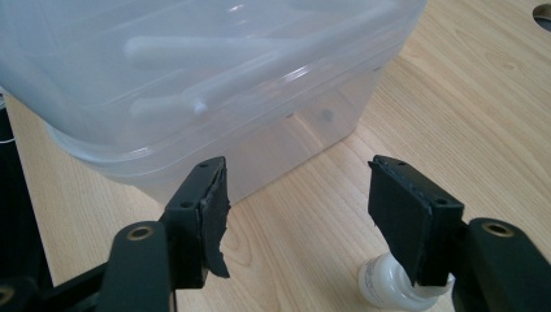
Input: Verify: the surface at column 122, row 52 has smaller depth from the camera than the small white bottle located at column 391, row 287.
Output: yep
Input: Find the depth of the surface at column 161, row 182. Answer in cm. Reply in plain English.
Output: The distance from the camera to the surface at column 161, row 182 is 12.5 cm.
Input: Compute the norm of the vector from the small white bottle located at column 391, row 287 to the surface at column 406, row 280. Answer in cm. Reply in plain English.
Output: A string stretched from the small white bottle located at column 391, row 287 to the surface at column 406, row 280 would measure 1.0 cm.
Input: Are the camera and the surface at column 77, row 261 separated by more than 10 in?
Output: nope
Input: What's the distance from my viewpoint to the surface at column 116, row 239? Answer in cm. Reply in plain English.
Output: The surface at column 116, row 239 is at a depth of 6.3 cm.
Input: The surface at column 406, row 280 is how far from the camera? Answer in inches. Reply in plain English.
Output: From where the picture was taken, the surface at column 406, row 280 is about 5.2 in away.
